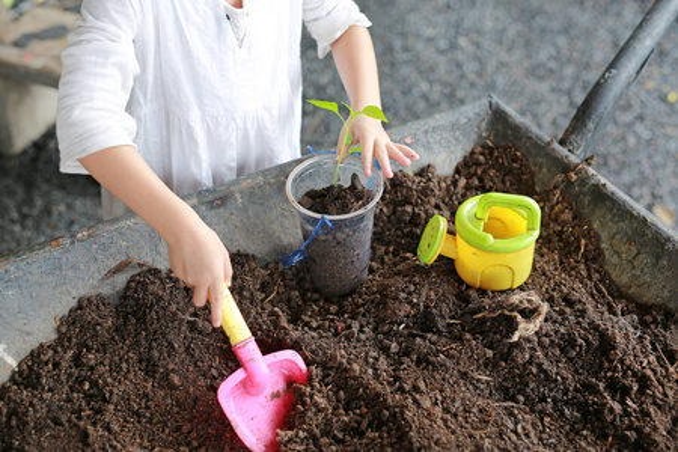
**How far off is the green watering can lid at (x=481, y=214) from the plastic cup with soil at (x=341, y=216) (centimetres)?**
about 15 cm

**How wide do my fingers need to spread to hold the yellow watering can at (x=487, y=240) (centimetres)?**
about 12 cm

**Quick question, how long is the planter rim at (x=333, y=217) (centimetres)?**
about 9 cm

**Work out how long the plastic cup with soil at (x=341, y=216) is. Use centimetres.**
about 14 cm

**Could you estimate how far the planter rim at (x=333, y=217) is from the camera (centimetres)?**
about 85 cm

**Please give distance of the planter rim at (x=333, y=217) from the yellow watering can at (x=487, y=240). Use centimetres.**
about 15 cm

